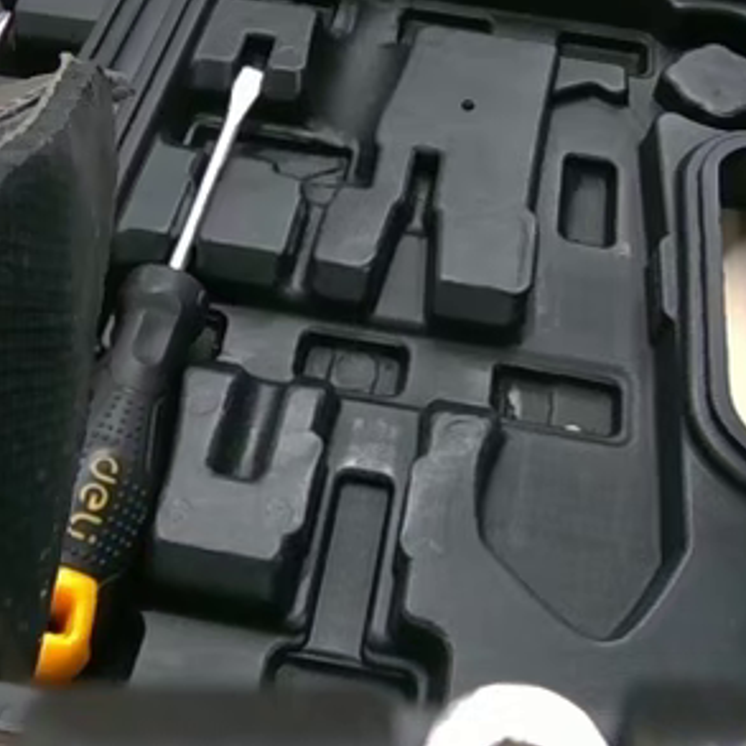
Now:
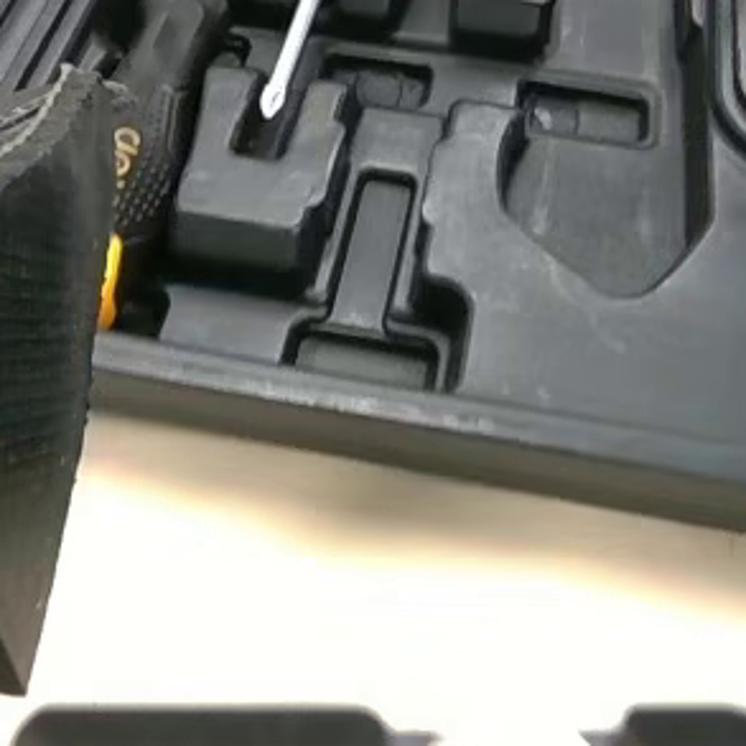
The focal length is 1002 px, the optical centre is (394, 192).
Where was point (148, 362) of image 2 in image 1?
hidden
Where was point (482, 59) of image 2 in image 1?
[458, 343]
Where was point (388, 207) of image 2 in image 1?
[365, 515]
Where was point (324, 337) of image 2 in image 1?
[301, 664]
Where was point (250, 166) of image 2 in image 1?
[229, 488]
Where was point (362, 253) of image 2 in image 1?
[339, 568]
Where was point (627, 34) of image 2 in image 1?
[600, 311]
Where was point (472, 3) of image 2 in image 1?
[449, 291]
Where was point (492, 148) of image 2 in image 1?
[470, 466]
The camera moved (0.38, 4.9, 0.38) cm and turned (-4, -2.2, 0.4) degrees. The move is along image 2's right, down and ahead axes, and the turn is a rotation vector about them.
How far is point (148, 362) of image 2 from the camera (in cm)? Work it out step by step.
Same point in image 1: hidden, so can't triangulate
Estimated depth: about 16.8 cm
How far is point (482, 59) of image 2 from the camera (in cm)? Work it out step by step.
Same point in image 1: (458, 343)
Lens distortion: small
Without the rotation = (458, 343) rotated by (4, 2.2, -0.4) degrees = (497, 272)
Disparity in y = 272 - 59 = 213 px
Pixels from centre = 272 - 192 = 80 px
Depth = (focal length * move down - pixels from centre * move ahead) / disparity = (1002 * 4.9 - 80 * 0.38) / 213 = (4909.8 - 30.4) / 213 = 4879.4 / 213 = 22.9 cm
